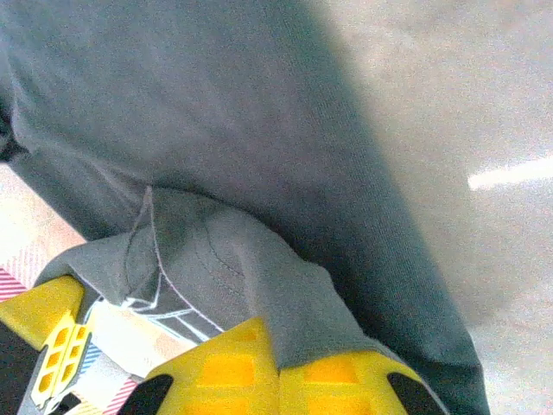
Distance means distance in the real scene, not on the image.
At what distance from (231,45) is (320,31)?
30 mm

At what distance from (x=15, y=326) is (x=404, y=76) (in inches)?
8.00

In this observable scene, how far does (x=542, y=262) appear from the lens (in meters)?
0.110

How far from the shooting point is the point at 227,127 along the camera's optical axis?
5.06 inches

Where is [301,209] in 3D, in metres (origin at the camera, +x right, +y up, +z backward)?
(0.012, 0.000, -0.135)

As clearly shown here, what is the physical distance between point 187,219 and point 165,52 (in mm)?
68

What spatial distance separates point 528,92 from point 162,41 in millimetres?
112

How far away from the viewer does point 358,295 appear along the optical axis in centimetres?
14.4

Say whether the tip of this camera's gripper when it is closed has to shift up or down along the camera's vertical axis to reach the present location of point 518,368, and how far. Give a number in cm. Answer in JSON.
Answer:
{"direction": "down", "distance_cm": 3.5}

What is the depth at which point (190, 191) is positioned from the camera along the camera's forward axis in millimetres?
159

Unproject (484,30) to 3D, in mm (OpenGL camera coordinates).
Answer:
(49, 42, -78)

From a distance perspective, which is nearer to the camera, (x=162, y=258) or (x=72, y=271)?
(x=162, y=258)

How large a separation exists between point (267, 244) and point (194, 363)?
0.061 meters

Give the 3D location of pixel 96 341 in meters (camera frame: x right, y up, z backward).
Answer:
(-0.326, -0.245, -0.623)

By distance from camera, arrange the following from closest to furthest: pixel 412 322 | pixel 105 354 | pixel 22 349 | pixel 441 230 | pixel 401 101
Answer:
pixel 401 101 → pixel 441 230 → pixel 412 322 → pixel 22 349 → pixel 105 354

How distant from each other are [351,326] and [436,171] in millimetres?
57

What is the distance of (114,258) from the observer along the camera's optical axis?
0.563ft

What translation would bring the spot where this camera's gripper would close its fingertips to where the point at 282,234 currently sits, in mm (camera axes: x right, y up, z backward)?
(3, 24, -54)

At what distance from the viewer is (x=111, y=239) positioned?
7.01 inches

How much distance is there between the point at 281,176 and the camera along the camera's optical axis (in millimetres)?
131

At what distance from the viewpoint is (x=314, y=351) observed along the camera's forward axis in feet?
0.234

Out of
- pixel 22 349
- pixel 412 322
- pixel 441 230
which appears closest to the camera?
pixel 441 230

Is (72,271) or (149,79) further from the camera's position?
(72,271)

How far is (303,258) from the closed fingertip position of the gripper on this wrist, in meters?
0.058

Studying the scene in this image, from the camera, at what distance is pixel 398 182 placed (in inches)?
4.53

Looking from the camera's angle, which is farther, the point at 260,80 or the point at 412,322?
the point at 412,322

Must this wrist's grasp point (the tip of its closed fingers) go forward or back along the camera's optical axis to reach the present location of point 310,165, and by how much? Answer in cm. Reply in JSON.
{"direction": "forward", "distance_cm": 3.0}
